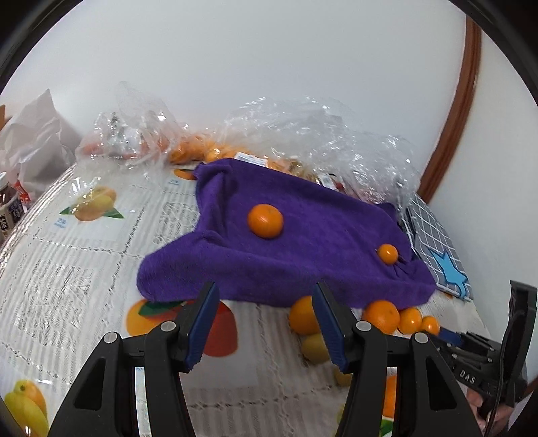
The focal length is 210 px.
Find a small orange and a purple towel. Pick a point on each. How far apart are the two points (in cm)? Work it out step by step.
Small orange: at (266, 220), depth ≈ 22.2 cm
Purple towel: at (331, 237), depth ≈ 28.7 cm
Offset across the image ≈ 9.6 cm
Depth offset = 28.7 − 22.2 = 6.5 cm
Total distance = √(offset across the image² + depth offset²) = √(9.6² + 6.5²) = 11.6 cm
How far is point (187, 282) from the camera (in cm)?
14.5
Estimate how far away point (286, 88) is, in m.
0.374
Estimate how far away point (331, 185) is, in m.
0.389
